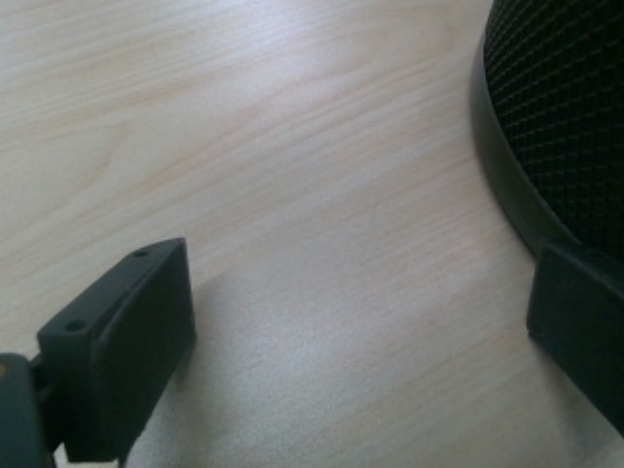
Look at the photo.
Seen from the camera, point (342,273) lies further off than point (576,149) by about 3.1 centimeters.
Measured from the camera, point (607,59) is 7.5 centimeters away.
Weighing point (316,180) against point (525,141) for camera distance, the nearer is point (525,141).
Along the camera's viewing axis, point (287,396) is 10.2 centimeters out.
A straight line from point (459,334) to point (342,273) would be 3.4 centimeters long.
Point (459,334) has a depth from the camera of 10.8 centimeters.
